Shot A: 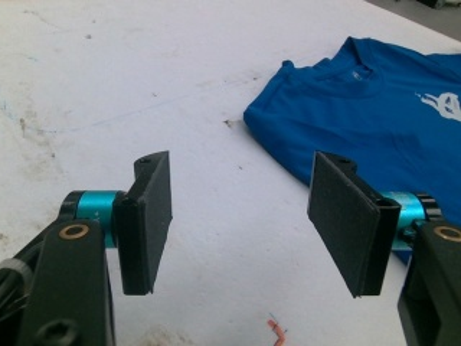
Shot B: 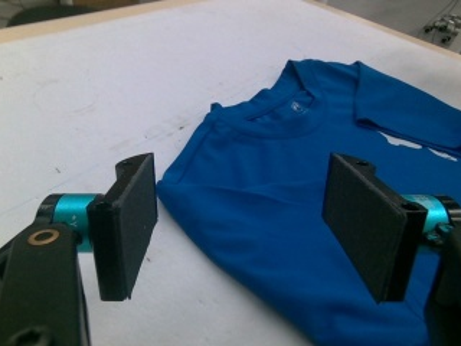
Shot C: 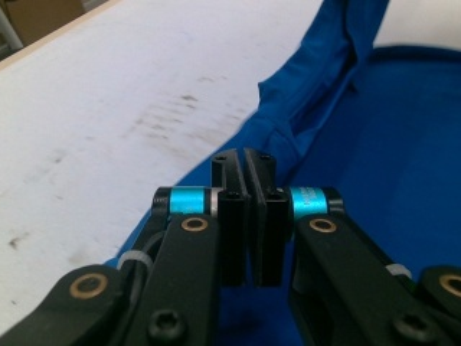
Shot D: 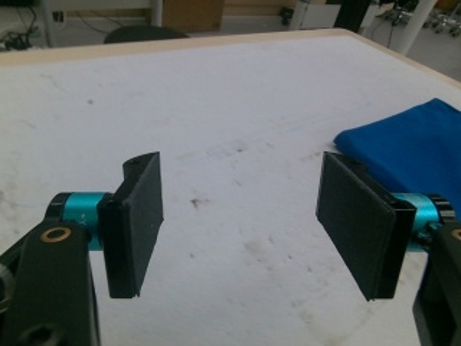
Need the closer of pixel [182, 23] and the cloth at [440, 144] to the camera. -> That would be the cloth at [440, 144].
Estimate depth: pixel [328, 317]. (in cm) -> 18.0 cm from the camera.
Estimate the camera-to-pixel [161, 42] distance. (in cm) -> About 42.8 cm from the camera.
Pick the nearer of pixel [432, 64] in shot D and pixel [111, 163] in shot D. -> Looks like pixel [111, 163] in shot D.
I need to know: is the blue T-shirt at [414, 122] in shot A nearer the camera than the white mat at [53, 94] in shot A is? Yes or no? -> no
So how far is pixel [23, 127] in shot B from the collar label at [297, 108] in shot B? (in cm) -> Around 22.2 cm, point to point.
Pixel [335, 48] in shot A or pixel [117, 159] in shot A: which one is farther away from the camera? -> Pixel [335, 48] in shot A is farther.
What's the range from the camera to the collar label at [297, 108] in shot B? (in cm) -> Depth: 28.5 cm.
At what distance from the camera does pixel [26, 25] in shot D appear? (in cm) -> The camera is 157.7 cm from pixel [26, 25] in shot D.
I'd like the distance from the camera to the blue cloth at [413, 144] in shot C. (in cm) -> It's roughly 22.2 cm from the lens.
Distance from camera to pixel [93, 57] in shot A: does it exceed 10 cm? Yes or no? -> yes
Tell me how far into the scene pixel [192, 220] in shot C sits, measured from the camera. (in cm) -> It's 7.4 cm away.
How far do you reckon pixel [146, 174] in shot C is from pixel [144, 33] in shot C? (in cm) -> About 25.3 cm apart.
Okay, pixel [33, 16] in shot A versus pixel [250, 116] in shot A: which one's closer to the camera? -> pixel [250, 116] in shot A
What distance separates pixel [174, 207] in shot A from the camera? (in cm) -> Depth: 16.0 cm.
